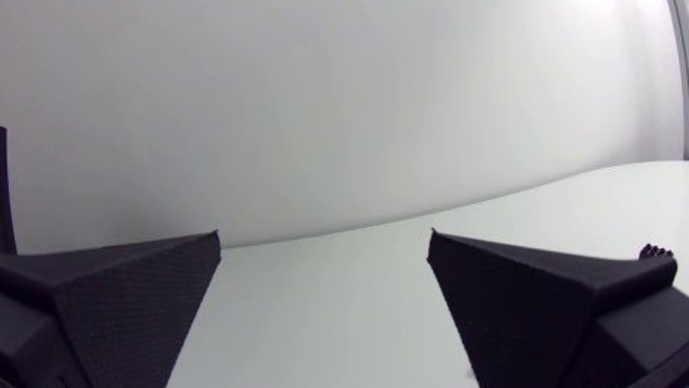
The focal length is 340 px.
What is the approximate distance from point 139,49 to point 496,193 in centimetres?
102.9

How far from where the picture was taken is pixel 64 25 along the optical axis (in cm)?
62.4

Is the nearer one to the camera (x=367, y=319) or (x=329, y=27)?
(x=367, y=319)

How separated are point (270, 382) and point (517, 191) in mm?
792

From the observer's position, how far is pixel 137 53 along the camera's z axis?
26.92 inches

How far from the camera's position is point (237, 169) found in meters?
0.798

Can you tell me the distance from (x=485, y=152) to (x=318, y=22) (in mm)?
529

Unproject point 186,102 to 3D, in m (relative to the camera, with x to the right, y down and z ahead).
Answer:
(-0.390, -0.220, 0.735)

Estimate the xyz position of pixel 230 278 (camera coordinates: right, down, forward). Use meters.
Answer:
(-0.244, 0.189, 0.683)

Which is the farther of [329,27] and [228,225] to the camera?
[228,225]

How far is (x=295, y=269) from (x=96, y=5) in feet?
2.912

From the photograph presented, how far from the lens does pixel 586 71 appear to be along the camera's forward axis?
0.761 m

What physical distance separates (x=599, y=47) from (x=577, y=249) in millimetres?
701

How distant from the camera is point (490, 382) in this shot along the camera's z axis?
0.079 metres

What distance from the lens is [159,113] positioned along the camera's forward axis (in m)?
0.740

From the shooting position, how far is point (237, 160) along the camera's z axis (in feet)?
2.592

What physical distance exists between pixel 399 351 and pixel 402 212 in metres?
0.486

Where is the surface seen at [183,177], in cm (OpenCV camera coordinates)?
(-41.7, -3.6, 79.7)

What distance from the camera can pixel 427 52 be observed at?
0.734m

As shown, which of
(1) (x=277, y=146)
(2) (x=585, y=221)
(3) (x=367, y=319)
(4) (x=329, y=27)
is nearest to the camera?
(3) (x=367, y=319)

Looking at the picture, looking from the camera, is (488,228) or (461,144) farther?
(461,144)

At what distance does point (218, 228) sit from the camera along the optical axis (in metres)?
0.846

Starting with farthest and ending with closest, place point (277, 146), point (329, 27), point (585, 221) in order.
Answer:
point (277, 146) > point (329, 27) > point (585, 221)
